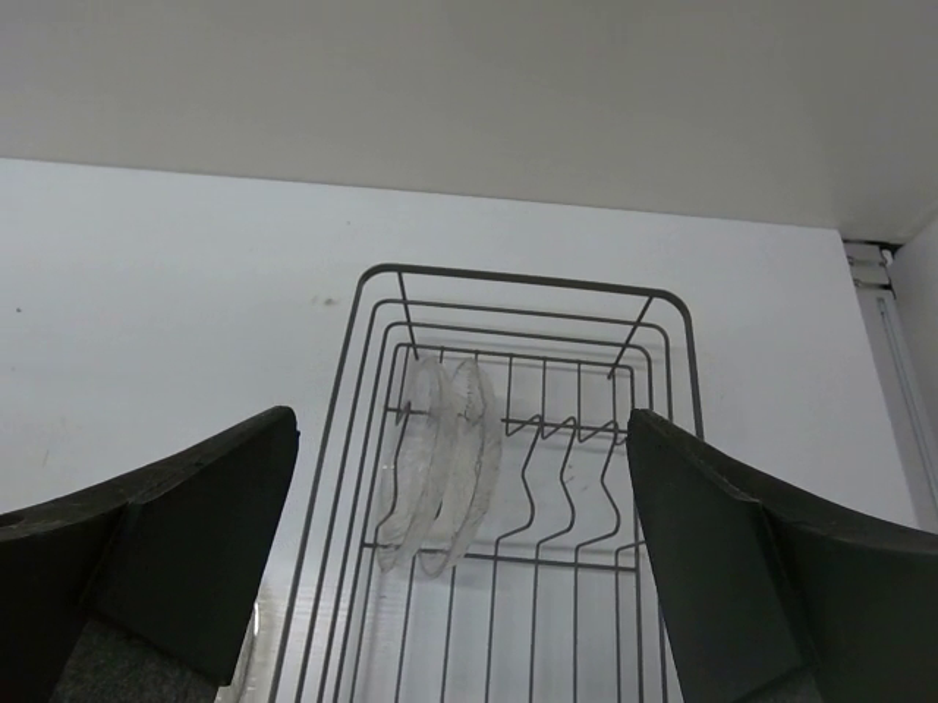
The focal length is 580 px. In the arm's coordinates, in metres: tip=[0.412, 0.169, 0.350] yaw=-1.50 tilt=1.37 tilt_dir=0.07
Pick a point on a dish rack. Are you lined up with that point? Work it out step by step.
Dish rack: pixel (545, 614)
Spot straight below the gripper: (469, 579)
Offset right in the picture ≈ 0.057 m
Offset up in the picture ≈ -0.024 m
Picture right, in the arm's axes = (cos(yaw), sin(yaw)) = (cos(-1.50), sin(-1.50)) = (0.071, -0.997)
Picture up, in the arm's axes = (-sin(yaw), cos(yaw)) = (0.997, 0.071)
Move = offset right × picture right + offset up × picture up = 0.057 × (0.071, -0.997) + (-0.024) × (0.997, 0.071) = (-0.020, -0.059) m
Goal = tip + move = (0.412, 0.169) + (-0.020, -0.059) = (0.392, 0.110) m
Length of the move = √((-0.020)² + (-0.059)²) = 0.062 m
Lined up (within 0.02 m)? 0.062 ≥ 0.02, so no
